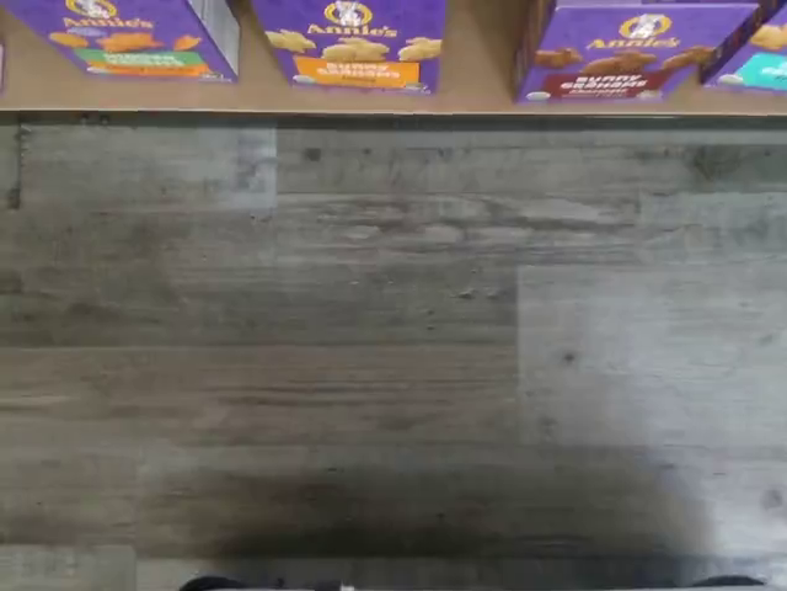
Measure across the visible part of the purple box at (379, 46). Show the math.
Actual span ≈ 13.5 cm
Edge pixels: (273, 46), (442, 46)
Span in the image = 442 - 273 = 169 px
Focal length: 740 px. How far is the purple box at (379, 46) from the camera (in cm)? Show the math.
Distance from the camera = focal length · actual span / span in the image = 740 · 13.5 / 169 = 59.1 cm
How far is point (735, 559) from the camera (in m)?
0.743
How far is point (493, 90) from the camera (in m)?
0.701
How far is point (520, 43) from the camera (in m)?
0.643
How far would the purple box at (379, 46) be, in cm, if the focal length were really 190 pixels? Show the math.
Distance from the camera = focal length · actual span / span in the image = 190 · 13.5 / 169 = 15.2 cm
